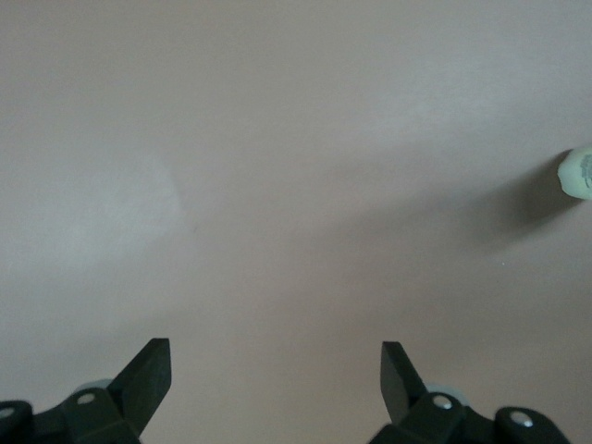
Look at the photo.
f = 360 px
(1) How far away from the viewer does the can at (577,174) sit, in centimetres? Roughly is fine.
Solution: around 45 cm
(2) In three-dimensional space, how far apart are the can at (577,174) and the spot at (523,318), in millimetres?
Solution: around 207 mm
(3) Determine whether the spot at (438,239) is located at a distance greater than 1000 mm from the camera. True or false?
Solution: false
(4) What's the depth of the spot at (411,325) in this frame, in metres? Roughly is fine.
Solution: around 0.49 m
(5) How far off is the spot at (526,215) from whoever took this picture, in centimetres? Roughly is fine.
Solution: around 49 cm
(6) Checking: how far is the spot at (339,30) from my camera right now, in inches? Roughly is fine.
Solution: around 17 in
